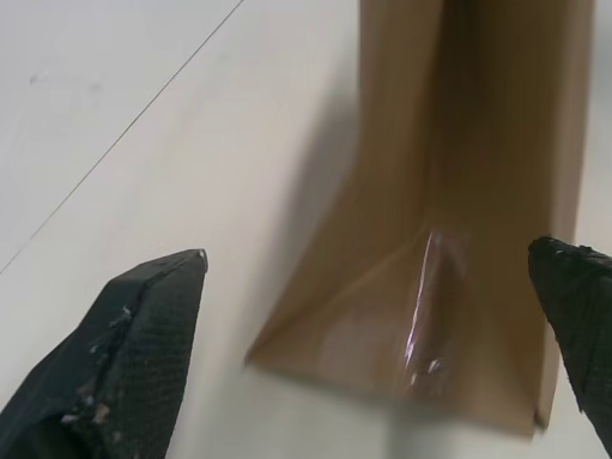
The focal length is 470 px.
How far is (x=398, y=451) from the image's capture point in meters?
0.158

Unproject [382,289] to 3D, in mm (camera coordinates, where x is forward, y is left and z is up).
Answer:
(196, -32, -25)

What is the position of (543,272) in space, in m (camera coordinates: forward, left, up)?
(0.093, -0.048, -0.009)

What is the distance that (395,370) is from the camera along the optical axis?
17.6 centimetres

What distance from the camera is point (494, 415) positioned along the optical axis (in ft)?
0.536

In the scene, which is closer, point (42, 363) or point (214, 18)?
point (42, 363)

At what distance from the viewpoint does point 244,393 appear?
0.171 meters

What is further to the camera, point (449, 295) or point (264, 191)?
point (264, 191)

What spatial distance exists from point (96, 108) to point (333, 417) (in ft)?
0.776

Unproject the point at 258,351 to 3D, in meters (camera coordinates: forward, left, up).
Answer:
(0.182, 0.018, -0.047)

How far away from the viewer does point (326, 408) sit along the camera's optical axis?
0.168 m

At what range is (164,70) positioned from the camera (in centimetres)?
32.9

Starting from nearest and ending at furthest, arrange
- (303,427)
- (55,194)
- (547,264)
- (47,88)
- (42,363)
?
(42,363) < (547,264) < (303,427) < (55,194) < (47,88)

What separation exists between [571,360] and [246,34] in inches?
13.66

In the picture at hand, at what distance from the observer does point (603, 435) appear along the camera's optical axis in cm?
7.3

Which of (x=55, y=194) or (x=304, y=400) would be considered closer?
(x=304, y=400)

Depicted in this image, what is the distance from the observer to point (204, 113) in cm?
29.3

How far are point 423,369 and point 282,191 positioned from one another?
115mm

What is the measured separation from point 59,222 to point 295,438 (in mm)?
153

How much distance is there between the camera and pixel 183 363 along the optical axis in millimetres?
88

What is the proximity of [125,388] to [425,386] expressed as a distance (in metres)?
0.132

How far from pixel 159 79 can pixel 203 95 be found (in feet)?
0.121

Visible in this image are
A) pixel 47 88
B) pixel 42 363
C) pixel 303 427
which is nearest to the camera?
pixel 42 363
